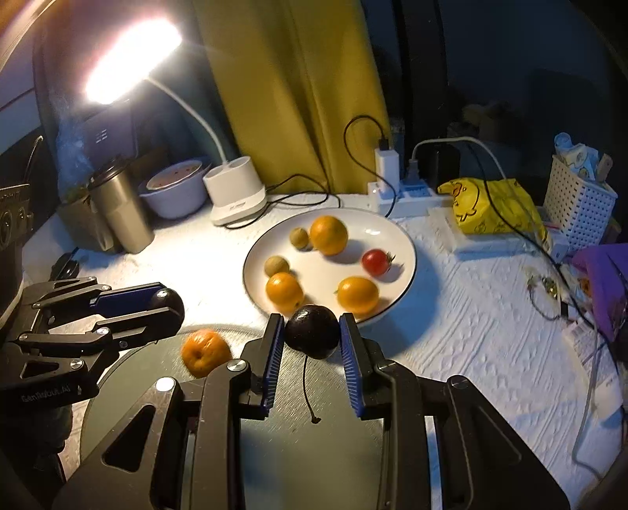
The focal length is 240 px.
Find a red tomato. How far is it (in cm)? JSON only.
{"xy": [376, 261], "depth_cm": 22.8}
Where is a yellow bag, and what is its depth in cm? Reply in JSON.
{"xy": [474, 213], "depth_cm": 22.6}
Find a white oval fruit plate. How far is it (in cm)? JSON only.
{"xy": [319, 273], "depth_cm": 25.8}
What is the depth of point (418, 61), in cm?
25.0
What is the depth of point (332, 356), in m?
0.19
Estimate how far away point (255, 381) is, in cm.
7.3
